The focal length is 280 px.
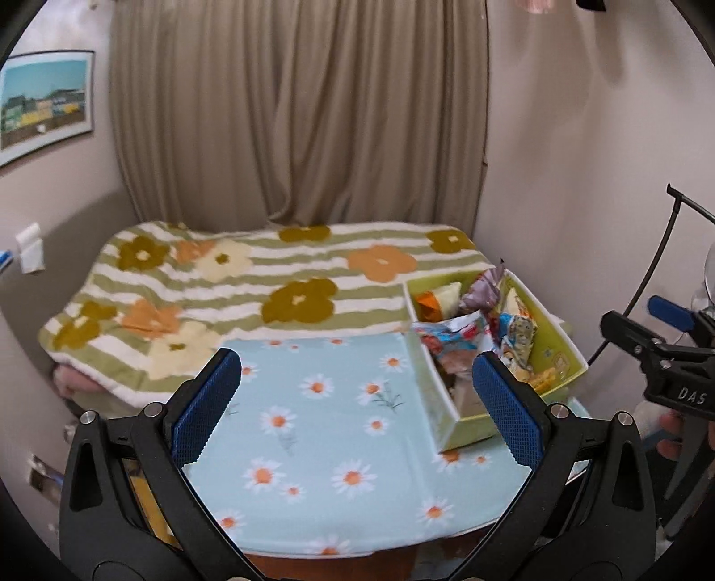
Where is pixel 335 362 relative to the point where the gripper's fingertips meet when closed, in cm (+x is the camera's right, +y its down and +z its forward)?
(-4.3, 14.1, 39.5)

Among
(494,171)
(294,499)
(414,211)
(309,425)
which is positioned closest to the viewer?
(294,499)

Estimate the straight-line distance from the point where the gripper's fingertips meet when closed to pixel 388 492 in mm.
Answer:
334

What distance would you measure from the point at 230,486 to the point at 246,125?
1.465 metres

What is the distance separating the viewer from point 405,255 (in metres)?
1.249

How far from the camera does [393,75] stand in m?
1.172

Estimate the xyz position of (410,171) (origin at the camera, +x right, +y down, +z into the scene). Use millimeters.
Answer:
(297, -578, 1455)

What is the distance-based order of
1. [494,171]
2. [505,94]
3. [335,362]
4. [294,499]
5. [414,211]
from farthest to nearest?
[414,211], [494,171], [505,94], [335,362], [294,499]

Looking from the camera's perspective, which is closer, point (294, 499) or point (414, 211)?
point (294, 499)

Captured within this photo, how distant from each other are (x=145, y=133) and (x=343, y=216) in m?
1.328

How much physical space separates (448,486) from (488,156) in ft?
4.887

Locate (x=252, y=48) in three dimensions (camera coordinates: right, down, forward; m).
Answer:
(-0.552, -1.185, 0.997)

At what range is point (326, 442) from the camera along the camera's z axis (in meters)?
0.378

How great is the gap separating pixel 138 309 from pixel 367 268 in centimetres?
95.8

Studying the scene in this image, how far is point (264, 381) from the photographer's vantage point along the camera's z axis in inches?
18.75

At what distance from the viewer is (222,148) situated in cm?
124.6

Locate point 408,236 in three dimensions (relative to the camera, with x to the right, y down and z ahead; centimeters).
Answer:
(26.1, -19.5, 139.4)

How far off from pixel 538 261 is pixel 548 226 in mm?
163

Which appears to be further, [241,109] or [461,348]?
[241,109]

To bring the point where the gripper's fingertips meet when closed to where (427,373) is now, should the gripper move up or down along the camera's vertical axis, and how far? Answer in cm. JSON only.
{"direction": "down", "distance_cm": 11.1}

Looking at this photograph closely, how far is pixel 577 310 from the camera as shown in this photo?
30.66 inches

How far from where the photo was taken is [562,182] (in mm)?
808

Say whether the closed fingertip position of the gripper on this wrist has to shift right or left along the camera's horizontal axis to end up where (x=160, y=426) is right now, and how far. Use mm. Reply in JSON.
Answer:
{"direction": "left", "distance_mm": 62}

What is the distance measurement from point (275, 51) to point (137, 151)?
96.3cm

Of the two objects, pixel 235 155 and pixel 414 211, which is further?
pixel 414 211

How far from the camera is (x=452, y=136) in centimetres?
129.5

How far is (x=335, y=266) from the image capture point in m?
1.174
